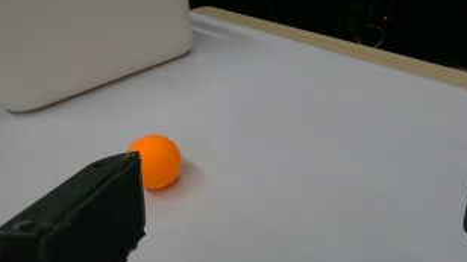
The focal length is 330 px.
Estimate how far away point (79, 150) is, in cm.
29.1
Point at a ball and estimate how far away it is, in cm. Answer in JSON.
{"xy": [155, 161], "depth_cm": 22.9}
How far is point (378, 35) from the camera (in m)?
1.442
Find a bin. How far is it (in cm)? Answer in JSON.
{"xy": [72, 24], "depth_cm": 33.3}
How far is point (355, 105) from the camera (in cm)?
32.9
